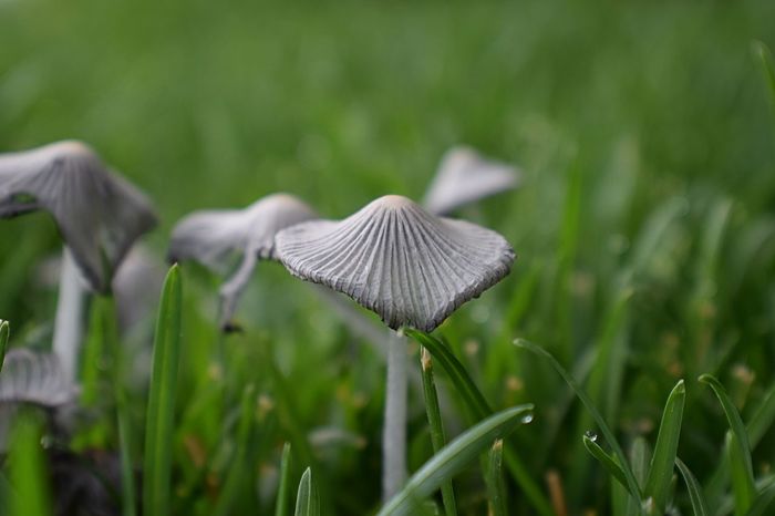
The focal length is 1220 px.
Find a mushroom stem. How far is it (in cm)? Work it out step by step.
Position in the image: (395, 420)
Opposite edges: (386, 499), (398, 333)
Size in pixels = sqrt((398 - 386)**2 + (499 - 333)**2) = 166 px
Real size ~ 2.3 cm
Depth = focal length * real size / size in pixels = 1220 * 2.3 / 166 = 16.9 cm
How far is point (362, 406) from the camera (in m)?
0.201
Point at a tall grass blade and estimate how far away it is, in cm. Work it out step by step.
Position in the image: (590, 409)
Opposite edges: (523, 339), (640, 498)
Size in pixels = sqrt((640 - 523)**2 + (498 - 339)**2) = 197 px
Real size ~ 2.5 cm
Depth = focal length * real size / size in pixels = 1220 * 2.5 / 197 = 15.5 cm
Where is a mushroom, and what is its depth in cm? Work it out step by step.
Position in the image: (396, 284)
Opposite edges: (390, 195), (399, 487)
Size in pixels = sqrt((399 - 390)**2 + (487 - 195)**2) = 292 px
Real size ~ 3.6 cm
Depth = focal length * real size / size in pixels = 1220 * 3.6 / 292 = 15.0 cm
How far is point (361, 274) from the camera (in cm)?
14.8
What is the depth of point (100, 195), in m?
0.181
